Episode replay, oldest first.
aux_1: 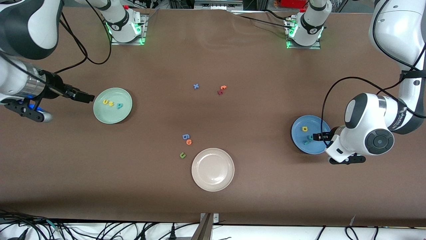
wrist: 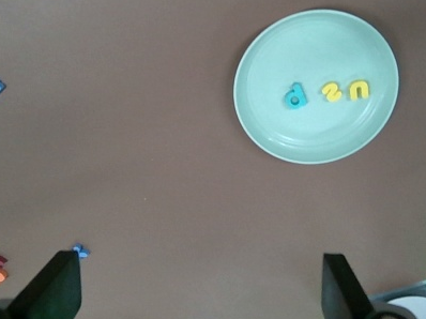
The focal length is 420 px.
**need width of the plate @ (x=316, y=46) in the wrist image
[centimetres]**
19.8 centimeters

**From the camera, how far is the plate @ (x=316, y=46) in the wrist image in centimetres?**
49.8 centimeters

